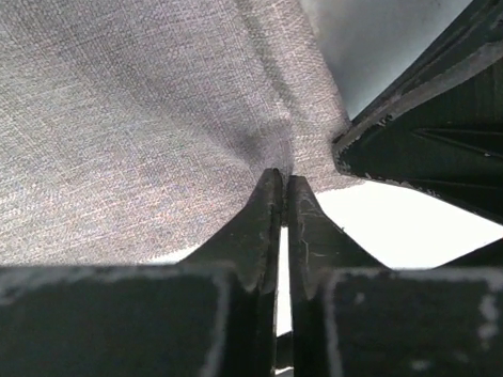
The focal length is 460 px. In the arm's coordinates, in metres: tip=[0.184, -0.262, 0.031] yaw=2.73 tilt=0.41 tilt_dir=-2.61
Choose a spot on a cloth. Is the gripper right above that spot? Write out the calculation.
Cloth: pixel (84, 74)
Where the gripper would land: (277, 160)
Gap right in the picture ≈ -0.057 m
Gap up in the picture ≈ 0.037 m
Picture right, in the arm's axes = (cos(yaw), sin(yaw)) = (cos(2.73), sin(2.73)) = (-0.916, 0.400)
Picture up, in the arm's axes = (-sin(yaw), cos(yaw)) = (-0.400, -0.916)
Move = gap right × picture right + gap up × picture up = -0.057 × (-0.916, 0.400) + 0.037 × (-0.400, -0.916) = (0.037, -0.057) m
New position = tip + move = (0.184, -0.262) + (0.037, -0.057) = (0.221, -0.319) m
Distance to move = √(0.037² + (-0.057)²) = 0.068 m
Lined up (within 0.02 m)? 0.068 ≥ 0.02, so no
